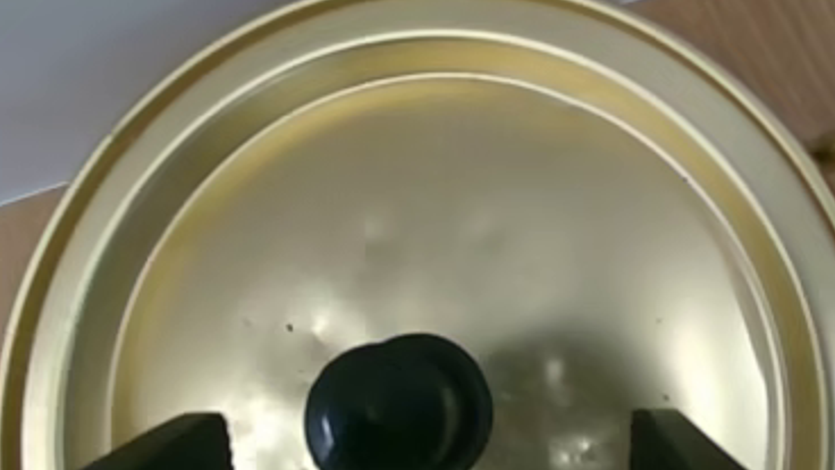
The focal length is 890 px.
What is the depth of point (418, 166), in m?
0.17
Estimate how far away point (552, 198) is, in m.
0.16
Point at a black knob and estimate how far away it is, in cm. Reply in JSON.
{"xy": [398, 416], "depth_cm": 13.7}
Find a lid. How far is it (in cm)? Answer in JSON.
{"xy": [493, 166], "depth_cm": 16.5}
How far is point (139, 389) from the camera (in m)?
0.18
